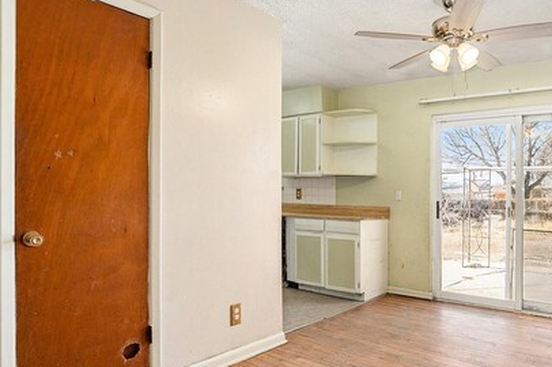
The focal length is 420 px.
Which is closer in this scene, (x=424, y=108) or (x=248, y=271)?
(x=248, y=271)

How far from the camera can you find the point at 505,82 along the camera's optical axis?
3.88m

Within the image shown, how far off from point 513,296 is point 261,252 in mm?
2606

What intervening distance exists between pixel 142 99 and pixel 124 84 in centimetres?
12

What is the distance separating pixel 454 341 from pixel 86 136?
112 inches

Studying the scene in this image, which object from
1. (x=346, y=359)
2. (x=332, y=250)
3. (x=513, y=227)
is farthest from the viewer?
(x=332, y=250)

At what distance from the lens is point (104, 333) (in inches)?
91.2

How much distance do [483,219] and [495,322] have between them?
109 centimetres

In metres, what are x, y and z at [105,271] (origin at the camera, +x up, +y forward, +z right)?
(-0.46, 2.33, -0.86)

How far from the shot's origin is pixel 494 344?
2971mm

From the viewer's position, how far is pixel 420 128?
177 inches

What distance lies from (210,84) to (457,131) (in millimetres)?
2794

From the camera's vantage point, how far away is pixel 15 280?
2.02 meters

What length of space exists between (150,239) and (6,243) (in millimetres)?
675

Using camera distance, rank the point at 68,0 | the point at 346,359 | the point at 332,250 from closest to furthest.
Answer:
the point at 68,0 → the point at 346,359 → the point at 332,250

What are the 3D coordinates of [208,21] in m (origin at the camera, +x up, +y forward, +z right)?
(1.02, 2.79, -0.40)

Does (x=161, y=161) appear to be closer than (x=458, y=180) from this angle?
Yes

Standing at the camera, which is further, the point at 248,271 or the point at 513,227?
the point at 513,227

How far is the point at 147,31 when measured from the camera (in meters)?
2.51

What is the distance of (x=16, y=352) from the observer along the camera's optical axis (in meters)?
2.02

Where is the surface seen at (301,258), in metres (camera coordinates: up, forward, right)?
(-0.88, 4.90, 0.32)

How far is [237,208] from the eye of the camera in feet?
9.69

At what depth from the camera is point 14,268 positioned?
2.01 m
